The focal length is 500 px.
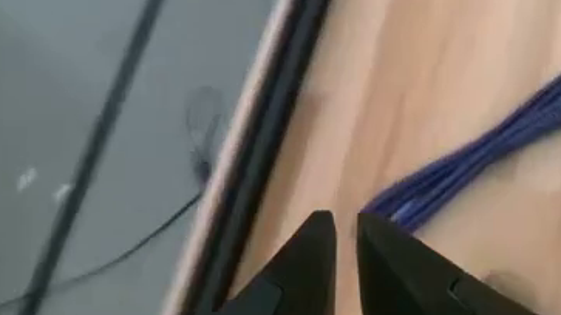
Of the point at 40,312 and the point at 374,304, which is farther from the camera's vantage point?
the point at 40,312

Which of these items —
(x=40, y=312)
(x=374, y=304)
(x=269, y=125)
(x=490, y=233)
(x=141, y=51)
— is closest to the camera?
(x=374, y=304)

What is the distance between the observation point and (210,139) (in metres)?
1.507

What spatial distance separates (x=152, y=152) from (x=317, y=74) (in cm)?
134.0

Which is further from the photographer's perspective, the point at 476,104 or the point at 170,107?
the point at 170,107

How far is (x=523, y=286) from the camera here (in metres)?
0.236

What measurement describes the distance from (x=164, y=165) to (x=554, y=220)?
1404 mm

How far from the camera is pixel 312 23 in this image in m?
0.326

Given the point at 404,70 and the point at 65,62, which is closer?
the point at 404,70

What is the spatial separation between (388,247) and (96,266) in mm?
1600

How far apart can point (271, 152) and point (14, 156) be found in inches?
65.86

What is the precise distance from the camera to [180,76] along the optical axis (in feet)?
5.372

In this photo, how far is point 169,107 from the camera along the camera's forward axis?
5.300 feet

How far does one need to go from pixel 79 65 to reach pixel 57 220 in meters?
0.529

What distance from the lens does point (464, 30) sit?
0.939ft

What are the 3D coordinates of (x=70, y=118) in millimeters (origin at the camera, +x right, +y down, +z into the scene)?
(-699, -132, 1694)

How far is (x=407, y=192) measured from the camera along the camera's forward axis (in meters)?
0.266

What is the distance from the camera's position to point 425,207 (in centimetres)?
25.8

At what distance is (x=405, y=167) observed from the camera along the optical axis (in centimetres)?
27.7

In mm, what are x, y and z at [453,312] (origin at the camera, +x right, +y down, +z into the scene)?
(22, 20, 62)

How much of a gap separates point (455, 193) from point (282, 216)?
0.101 metres

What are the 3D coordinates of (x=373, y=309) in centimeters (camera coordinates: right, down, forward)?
(1.7, 2.7, 8.9)

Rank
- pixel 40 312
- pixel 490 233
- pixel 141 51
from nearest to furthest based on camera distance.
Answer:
pixel 490 233 < pixel 40 312 < pixel 141 51
